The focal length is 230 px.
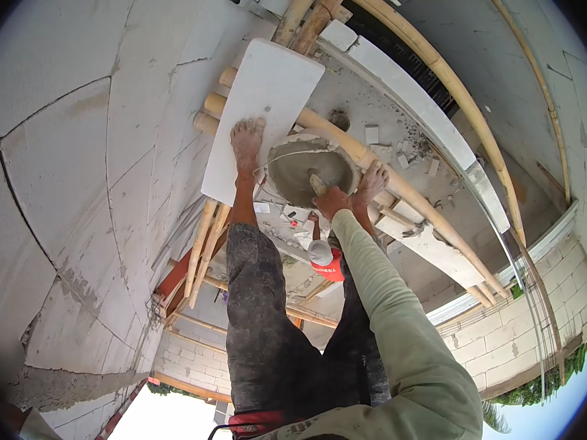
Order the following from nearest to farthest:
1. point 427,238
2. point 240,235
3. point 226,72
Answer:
1. point 240,235
2. point 226,72
3. point 427,238

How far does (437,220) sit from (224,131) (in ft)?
2.92

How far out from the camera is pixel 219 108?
70.2 centimetres

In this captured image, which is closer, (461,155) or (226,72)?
(226,72)

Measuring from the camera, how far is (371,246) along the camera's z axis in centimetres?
40.6

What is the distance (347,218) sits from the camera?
0.45 metres

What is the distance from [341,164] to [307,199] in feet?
0.48

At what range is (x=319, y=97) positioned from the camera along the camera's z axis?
7.375ft

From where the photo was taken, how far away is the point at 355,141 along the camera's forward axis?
684mm

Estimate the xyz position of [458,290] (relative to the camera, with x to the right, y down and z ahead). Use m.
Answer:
(2.006, 0.850, 2.093)

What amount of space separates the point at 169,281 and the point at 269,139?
140.5cm

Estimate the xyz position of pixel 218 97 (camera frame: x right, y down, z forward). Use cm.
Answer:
(-26.0, -43.2, 67.5)

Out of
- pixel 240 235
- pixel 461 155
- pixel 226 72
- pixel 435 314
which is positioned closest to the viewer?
pixel 240 235

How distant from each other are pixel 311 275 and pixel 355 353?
4.00 m

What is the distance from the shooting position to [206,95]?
62.3 cm

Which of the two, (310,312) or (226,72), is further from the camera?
(310,312)

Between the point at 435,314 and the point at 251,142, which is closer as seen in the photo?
the point at 251,142

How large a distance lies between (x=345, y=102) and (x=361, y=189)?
189.9cm

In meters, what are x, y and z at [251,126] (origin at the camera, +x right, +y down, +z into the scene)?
(-0.116, -0.261, 0.584)

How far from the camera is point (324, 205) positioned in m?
0.52

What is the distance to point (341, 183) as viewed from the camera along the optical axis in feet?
2.10

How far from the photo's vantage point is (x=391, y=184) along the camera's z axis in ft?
2.44

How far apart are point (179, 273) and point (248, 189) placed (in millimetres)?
1338
